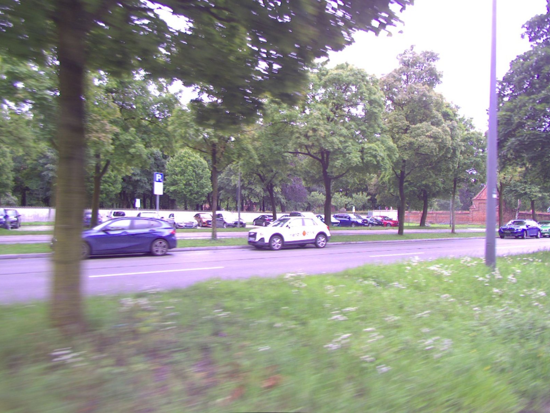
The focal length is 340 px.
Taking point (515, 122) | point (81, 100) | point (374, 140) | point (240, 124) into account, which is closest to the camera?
point (81, 100)

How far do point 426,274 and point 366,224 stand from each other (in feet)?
88.3

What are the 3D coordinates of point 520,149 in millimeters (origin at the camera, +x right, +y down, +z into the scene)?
(6960, -1553, 9697)

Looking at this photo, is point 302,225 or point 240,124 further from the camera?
point 302,225

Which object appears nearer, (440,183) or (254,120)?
(254,120)

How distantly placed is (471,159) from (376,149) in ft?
40.7

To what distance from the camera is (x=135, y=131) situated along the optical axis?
2101 centimetres

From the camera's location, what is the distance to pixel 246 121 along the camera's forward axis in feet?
17.8

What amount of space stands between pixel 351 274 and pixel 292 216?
8998mm

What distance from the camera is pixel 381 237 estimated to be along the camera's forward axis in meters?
22.4

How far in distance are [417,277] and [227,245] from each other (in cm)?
1090

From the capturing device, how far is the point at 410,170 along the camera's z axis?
1032 inches

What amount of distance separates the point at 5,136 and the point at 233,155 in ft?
44.2

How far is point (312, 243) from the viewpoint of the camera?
54.6ft

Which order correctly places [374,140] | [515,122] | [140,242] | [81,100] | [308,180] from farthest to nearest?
[308,180], [374,140], [140,242], [515,122], [81,100]

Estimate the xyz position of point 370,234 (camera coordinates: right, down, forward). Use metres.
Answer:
(6.61, 1.89, 23.62)

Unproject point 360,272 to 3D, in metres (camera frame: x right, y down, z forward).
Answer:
(1.81, 1.35, 7.18)

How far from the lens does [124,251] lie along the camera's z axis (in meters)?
12.1

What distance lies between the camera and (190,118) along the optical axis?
524 centimetres

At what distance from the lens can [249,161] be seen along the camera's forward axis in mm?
21998

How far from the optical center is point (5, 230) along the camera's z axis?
61.3 feet

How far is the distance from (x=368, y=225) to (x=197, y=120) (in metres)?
29.3

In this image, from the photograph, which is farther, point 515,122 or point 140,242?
point 140,242
